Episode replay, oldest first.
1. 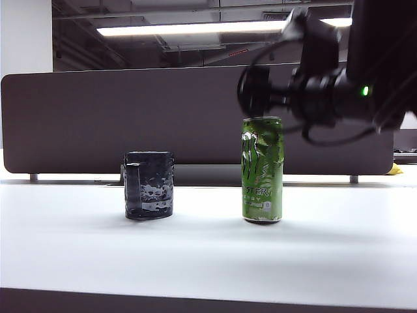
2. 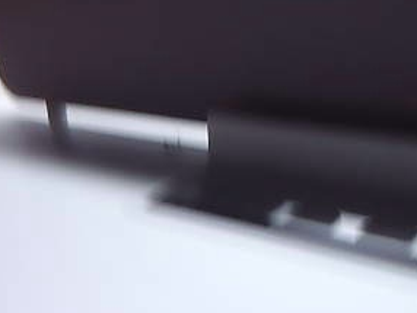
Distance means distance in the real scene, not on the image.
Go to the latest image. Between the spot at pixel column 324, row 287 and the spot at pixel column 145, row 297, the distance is 12.5 centimetres.
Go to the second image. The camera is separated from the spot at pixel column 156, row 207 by 62.2 centimetres.
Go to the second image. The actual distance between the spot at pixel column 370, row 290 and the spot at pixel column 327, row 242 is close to 7.3 centimetres.
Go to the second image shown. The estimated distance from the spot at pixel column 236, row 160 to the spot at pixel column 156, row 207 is 8.9 centimetres.
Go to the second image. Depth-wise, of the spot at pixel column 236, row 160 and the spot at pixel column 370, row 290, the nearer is the spot at pixel column 370, row 290.
